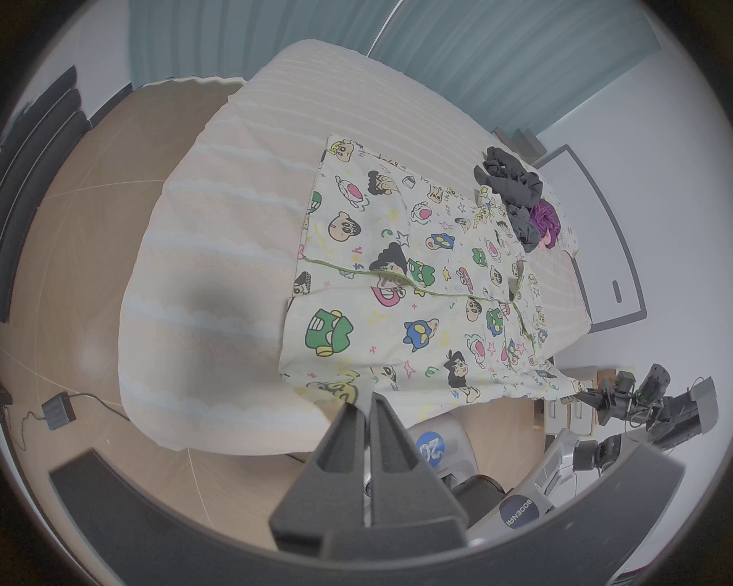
Give the depth of the surface at column 248, row 440 relative to the camera. [inches] Round it. 5
Give the depth of the surface at column 461, row 173 relative to the camera. [inches] Round it. 19
Give the depth of the surface at column 191, row 374 relative to the camera. [inches] Round it. 5
Give the depth of the surface at column 459, row 216 relative to the camera. [inches] Round it. 15
Give the depth of the surface at column 272, row 239 relative to the camera. [inches] Round it. 8
Give the depth of the surface at column 515, row 361 relative to the camera. [inches] Round it. 12
